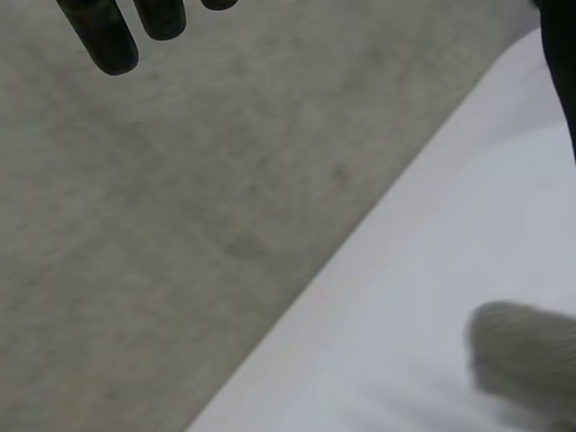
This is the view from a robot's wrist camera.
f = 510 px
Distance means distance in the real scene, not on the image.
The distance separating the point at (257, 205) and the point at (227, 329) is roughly seventeen centimetres.
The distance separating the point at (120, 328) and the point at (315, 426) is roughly thirty-two centimetres.
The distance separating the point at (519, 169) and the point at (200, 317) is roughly forty-three centimetres.
